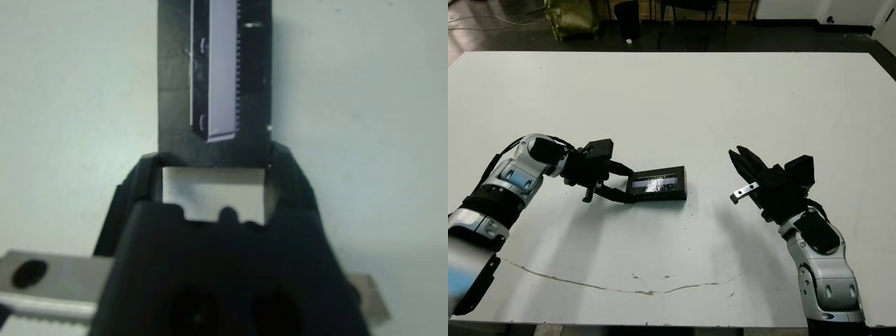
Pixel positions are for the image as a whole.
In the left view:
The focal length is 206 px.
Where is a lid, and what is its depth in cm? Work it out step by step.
Position in the image: (213, 70)
Opposite edges: (158, 84), (270, 84)
Apparent size = 270 - 158 = 112 px
Actual size ≈ 5.5 cm
Depth = focal length · actual size / apparent size = 206 · 5.5 / 112 = 10.1 cm
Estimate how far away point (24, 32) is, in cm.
15.7
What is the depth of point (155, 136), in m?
0.129
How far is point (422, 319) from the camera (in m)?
0.093
